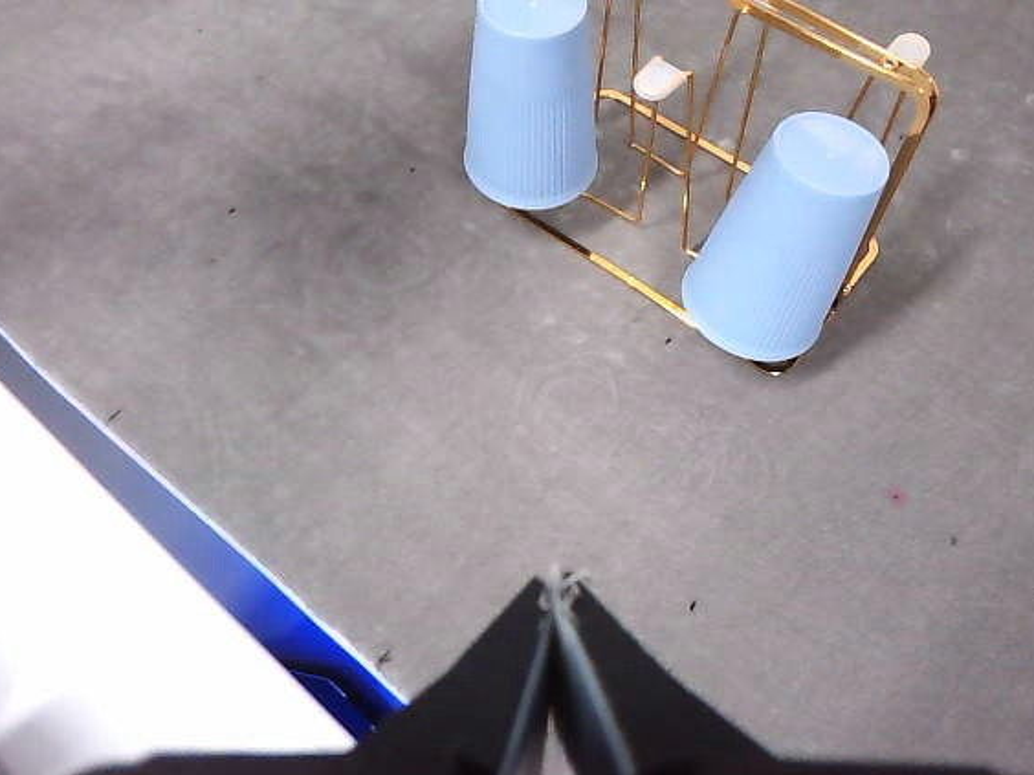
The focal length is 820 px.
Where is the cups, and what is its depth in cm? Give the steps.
Pixel: (532, 99)
Edges: (468, 105), (594, 105)
Size in pixels = 594 - 468 = 126 px
Physical size ≈ 6.9 cm
Depth = focal length · physical size / size in pixels = 820 · 6.9 / 126 = 44.9 cm
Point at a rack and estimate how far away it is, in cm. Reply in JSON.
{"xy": [825, 39], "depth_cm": 37.0}
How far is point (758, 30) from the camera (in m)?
0.616
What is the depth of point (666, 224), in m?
0.539
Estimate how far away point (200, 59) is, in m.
0.595
